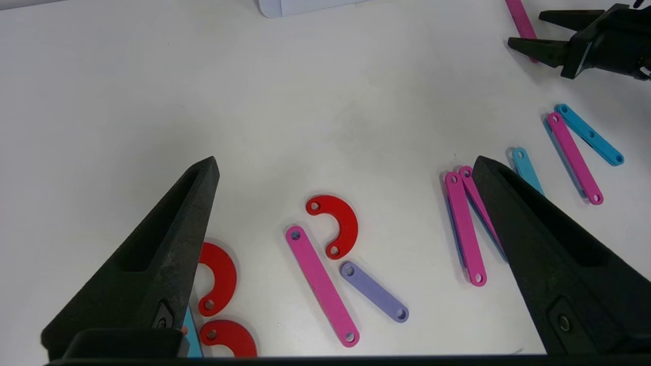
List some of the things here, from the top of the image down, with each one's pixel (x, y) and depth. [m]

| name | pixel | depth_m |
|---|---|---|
| pink plastic strip | [555, 121] | 0.429 |
| blue plastic strip | [612, 155] | 0.433 |
| blue plastic strip | [523, 166] | 0.405 |
| pink plastic strip | [465, 172] | 0.382 |
| pink plastic strip | [460, 210] | 0.369 |
| red curved plastic piece | [346, 219] | 0.350 |
| red curved plastic piece | [223, 268] | 0.314 |
| pink plastic strip | [328, 298] | 0.324 |
| purple plastic strip | [383, 300] | 0.340 |
| red curved plastic piece | [232, 335] | 0.303 |
| blue plastic strip | [195, 350] | 0.289 |

